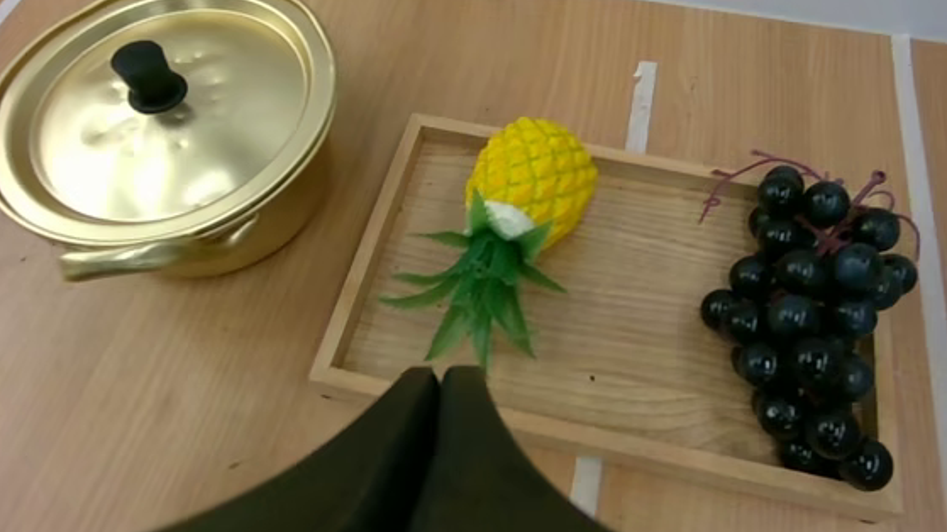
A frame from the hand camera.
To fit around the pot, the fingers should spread 0.164 metres.
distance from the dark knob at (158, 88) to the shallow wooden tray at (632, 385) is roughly 0.264 metres
